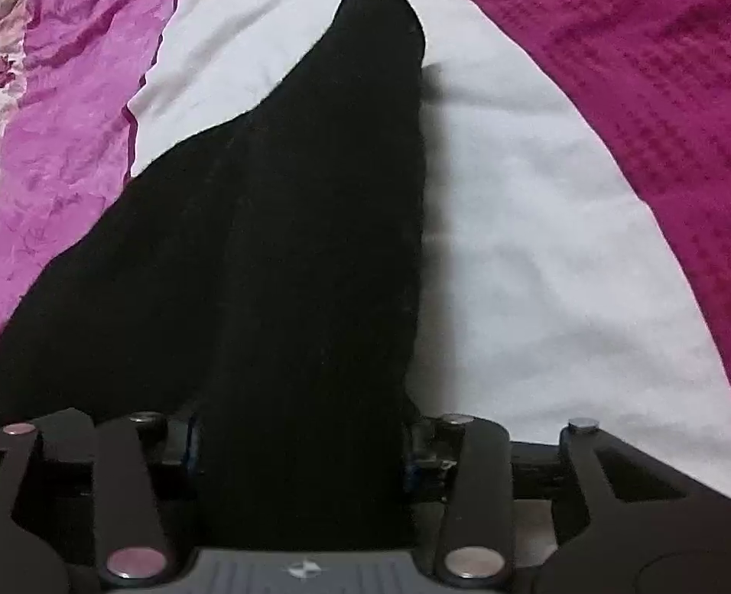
Q: depth from camera for the surface at x=121, y=563
Round it. Spell it out.
A: Six centimetres.
Q: the surface at x=579, y=237 further than 40 centimetres from cam
A: No.
Q: How far back is the surface at x=256, y=80 relative to the surface at x=372, y=339, as seen by the camera? Round it. Spell it out.
A: Twenty-four centimetres.
Q: Looking at this photo, is the surface at x=579, y=457 farther from the camera than the surface at x=711, y=41?
A: No.
Q: Give me the depth of the surface at x=462, y=180. Round it. Spell it out.
A: Twenty centimetres.
Q: Estimate how far the surface at x=579, y=237 lies from the surface at x=372, y=339 in the physical scene. Round it. Spell it out.
A: Seven centimetres.
Q: Roughly how far is the surface at x=121, y=563 from the surface at x=462, y=180 in the actual scene? Round it. Spell it out.
A: Seventeen centimetres.
